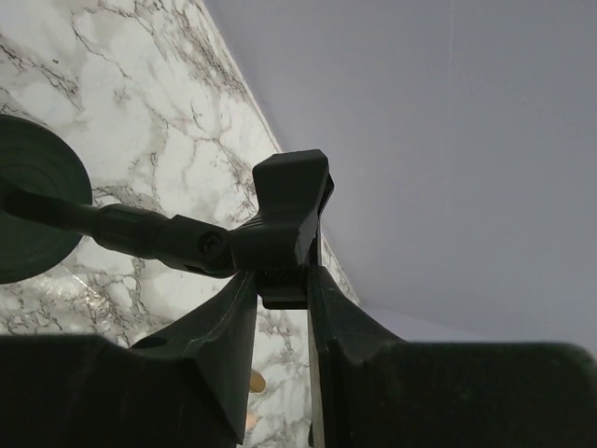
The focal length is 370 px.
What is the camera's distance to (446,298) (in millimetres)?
853

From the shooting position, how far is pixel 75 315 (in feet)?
0.972

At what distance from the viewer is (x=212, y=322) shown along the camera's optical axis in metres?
0.086

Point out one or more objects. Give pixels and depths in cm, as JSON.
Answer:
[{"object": "empty black clip", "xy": [284, 210], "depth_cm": 15.1}]

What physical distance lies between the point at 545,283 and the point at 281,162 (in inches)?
25.40

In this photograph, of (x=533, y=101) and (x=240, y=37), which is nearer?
(x=533, y=101)

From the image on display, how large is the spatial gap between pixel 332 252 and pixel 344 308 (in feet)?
2.374

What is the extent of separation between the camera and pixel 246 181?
48.4 cm

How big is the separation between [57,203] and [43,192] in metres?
0.053

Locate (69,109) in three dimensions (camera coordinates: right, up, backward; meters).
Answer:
(-0.172, 0.088, -0.268)

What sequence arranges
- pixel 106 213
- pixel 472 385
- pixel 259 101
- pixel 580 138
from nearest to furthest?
1. pixel 472 385
2. pixel 106 213
3. pixel 580 138
4. pixel 259 101

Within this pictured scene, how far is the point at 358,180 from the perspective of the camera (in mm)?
561

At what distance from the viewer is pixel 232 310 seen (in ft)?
0.307

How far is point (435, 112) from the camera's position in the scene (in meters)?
0.398

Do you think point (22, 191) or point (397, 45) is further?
point (397, 45)

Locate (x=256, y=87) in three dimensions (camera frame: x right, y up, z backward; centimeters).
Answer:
(-5.5, 17.8, -45.9)

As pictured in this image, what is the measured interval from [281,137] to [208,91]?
15.6 centimetres

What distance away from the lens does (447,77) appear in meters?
0.356
